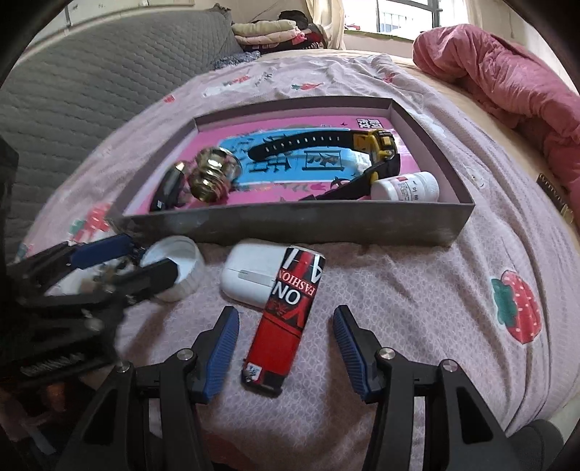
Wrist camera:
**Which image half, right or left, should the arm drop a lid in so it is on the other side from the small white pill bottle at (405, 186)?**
left

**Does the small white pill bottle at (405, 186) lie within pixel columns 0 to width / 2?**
no

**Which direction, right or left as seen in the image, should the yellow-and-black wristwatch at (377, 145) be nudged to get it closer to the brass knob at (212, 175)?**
left

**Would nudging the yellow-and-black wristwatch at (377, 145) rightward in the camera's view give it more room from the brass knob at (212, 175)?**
yes

